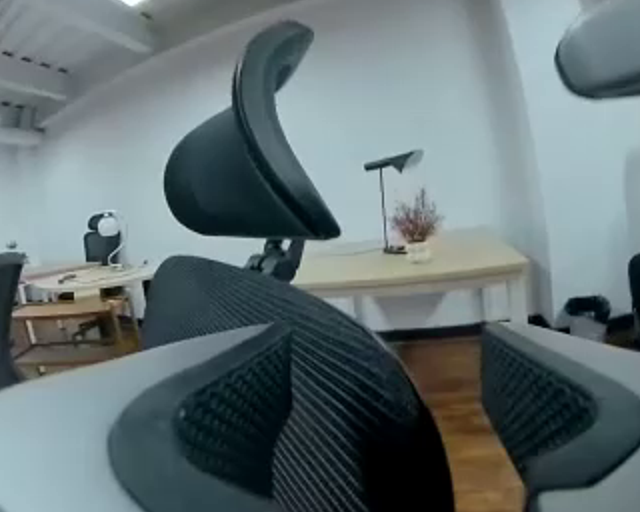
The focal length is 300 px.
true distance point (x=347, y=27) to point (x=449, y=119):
1.0 m
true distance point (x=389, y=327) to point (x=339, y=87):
1.7 m
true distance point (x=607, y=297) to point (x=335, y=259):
1.6 m
